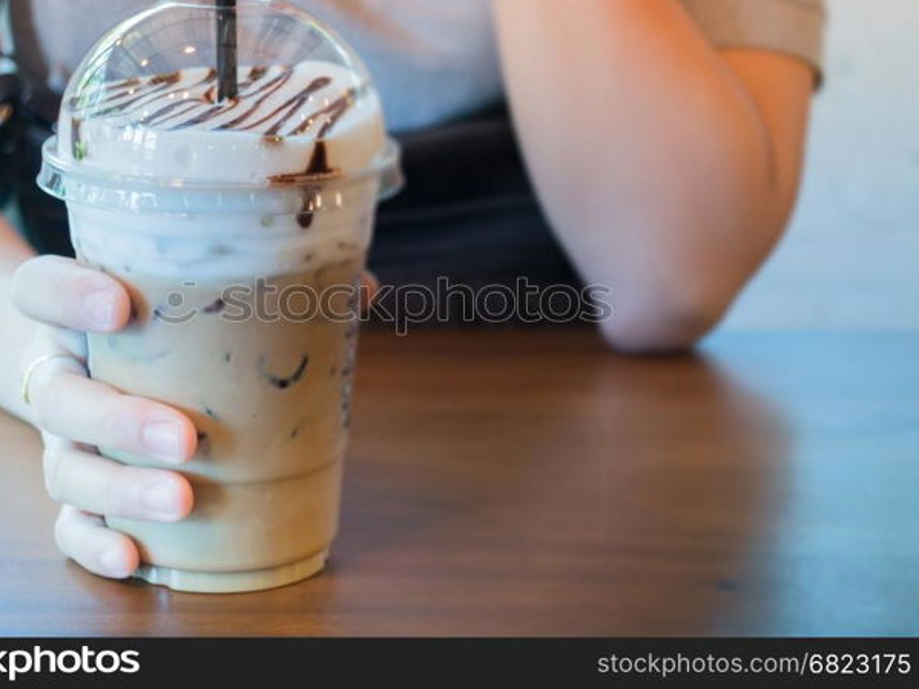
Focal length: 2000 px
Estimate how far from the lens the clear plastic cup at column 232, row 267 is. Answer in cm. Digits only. 54.4
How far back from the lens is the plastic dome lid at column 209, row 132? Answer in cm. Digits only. 53.6
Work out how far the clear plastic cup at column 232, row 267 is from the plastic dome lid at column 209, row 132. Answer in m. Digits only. 0.037
